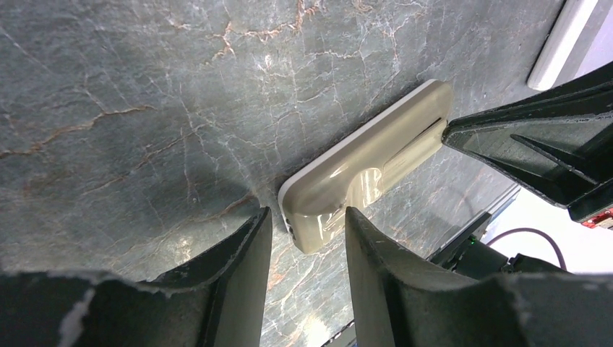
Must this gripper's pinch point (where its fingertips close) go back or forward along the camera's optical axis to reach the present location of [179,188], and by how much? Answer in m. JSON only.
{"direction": "back", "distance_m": 0.033}

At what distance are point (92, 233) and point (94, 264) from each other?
0.013m

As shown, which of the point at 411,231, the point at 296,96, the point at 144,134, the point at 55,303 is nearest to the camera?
the point at 55,303

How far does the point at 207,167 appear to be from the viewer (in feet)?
0.394

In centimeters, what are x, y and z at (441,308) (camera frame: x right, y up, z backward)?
(1.9, -2.0, -4.6)

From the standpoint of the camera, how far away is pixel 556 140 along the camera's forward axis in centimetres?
16.9

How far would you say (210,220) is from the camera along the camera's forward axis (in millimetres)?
133

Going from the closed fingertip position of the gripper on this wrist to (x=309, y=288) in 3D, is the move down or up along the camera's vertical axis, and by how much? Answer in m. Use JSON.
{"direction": "down", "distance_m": 0.063}

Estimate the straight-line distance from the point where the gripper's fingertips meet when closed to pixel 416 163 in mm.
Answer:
81

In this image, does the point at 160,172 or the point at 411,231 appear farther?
the point at 411,231

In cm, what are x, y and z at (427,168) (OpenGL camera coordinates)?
(10.0, 0.5, -26.8)

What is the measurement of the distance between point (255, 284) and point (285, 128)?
0.222 ft

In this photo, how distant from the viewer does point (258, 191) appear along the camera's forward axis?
14.5 cm

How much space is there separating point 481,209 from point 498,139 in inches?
14.53

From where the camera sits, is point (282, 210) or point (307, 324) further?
point (307, 324)

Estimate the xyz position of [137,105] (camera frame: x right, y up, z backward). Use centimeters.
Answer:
(-5.3, 2.1, -9.4)

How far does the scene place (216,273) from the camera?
2.94 inches

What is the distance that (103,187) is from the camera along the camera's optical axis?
98mm

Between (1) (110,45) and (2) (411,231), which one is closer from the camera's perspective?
(1) (110,45)

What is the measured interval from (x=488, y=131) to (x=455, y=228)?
30.0 cm

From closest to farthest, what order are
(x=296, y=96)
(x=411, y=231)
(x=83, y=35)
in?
1. (x=83, y=35)
2. (x=296, y=96)
3. (x=411, y=231)

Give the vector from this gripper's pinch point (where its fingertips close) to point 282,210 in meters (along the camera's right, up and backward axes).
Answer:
(-0.012, 0.001, -0.001)

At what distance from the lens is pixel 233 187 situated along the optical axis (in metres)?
0.134

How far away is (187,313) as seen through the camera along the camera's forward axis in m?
0.049

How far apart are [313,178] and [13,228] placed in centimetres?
10.4

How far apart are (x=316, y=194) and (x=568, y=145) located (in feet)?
0.467

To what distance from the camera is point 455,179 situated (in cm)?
33.7
